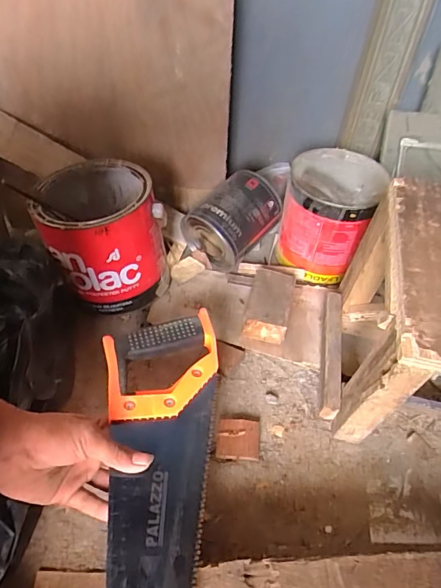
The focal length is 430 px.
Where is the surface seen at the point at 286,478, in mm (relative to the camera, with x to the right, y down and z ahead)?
(73, 205, 469)

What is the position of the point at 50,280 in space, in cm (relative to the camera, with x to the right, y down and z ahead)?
(-20.0, -1.6, 51.1)

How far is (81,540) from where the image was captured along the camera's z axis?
41.2 centimetres

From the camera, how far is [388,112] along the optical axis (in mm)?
679

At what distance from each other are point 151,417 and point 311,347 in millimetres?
273

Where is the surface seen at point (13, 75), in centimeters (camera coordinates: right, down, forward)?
(-28.8, -30.5, 61.1)

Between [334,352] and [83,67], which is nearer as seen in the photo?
[334,352]

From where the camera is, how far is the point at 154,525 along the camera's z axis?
352 millimetres

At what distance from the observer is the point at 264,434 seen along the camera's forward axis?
0.504 m

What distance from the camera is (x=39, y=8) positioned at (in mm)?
576

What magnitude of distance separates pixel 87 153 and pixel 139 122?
93 millimetres

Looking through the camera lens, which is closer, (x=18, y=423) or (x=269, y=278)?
(x=18, y=423)

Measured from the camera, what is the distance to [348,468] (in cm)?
48.2

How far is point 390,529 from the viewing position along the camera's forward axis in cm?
43.6

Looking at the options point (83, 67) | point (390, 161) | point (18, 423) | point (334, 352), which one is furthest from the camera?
point (390, 161)

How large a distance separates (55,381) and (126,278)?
0.504 ft

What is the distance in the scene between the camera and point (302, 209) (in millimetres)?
627

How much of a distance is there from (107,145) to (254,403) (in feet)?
1.478

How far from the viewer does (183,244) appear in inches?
27.77

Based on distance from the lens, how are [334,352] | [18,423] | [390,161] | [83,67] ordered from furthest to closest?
[390,161], [83,67], [334,352], [18,423]

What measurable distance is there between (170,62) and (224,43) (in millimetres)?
81

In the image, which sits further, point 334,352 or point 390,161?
point 390,161

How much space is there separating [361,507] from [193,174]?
1.732 feet
